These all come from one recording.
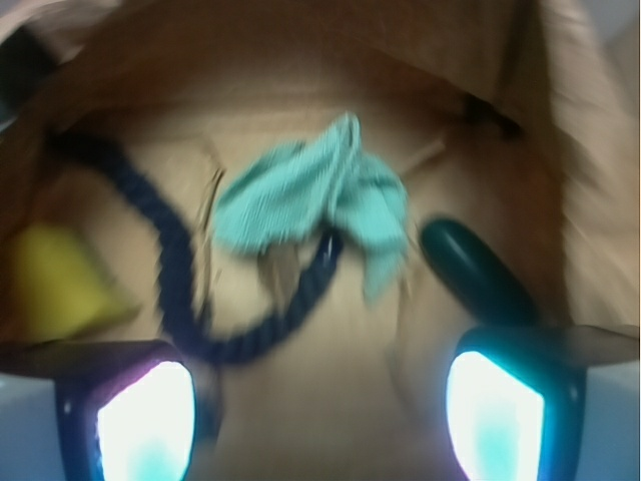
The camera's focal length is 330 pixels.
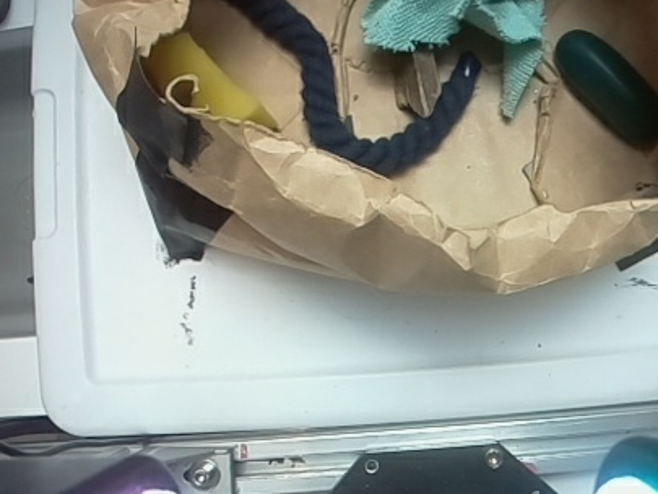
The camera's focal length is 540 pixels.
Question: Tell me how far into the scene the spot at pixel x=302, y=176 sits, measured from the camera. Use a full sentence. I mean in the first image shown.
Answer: The camera depth at the spot at pixel x=302, y=176 is 146 millimetres.

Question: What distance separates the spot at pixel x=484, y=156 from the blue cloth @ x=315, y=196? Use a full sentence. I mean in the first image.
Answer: The spot at pixel x=484, y=156 and the blue cloth @ x=315, y=196 sit about 104 millimetres from each other.

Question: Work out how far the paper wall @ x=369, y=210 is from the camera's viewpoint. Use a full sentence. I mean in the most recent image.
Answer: Seen from the camera, the paper wall @ x=369, y=210 lies at a depth of 186 millimetres.

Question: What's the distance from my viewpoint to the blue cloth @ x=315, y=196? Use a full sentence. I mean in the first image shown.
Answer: The blue cloth @ x=315, y=196 has a depth from the camera of 149 millimetres.

